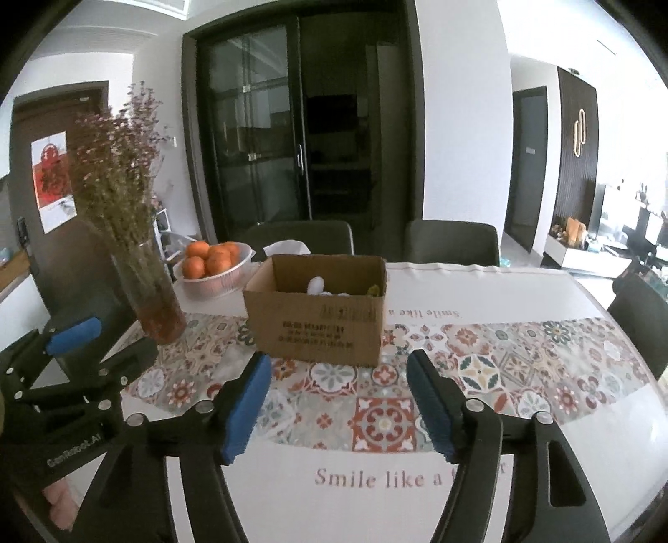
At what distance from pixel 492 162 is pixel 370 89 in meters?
0.907

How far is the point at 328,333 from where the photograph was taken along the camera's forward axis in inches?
16.36

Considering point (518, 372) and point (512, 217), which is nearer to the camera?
point (518, 372)

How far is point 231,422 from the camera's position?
77mm

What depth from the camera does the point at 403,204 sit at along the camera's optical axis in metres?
1.692

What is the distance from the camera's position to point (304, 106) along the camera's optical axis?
133.0 cm

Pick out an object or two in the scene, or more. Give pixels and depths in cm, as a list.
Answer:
- box (316,326): 41.1 cm
- cloth (383,417): 35.8 cm

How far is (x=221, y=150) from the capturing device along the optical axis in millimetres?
1501

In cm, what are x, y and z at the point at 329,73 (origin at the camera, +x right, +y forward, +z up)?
(-5.5, 127.0, 141.5)

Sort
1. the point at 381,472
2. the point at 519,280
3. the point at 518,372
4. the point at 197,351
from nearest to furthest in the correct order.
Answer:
the point at 381,472
the point at 518,372
the point at 197,351
the point at 519,280

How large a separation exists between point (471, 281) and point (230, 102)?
178.3 cm

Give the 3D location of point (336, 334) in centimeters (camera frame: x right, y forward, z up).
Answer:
(-0.3, 41.4, -7.6)

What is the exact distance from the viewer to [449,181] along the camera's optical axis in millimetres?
1354

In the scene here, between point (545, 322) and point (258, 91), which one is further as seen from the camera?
point (258, 91)

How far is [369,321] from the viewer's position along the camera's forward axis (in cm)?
38.8

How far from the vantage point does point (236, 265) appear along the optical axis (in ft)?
2.195

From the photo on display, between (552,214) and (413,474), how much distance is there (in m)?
2.966

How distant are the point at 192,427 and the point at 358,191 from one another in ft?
5.872
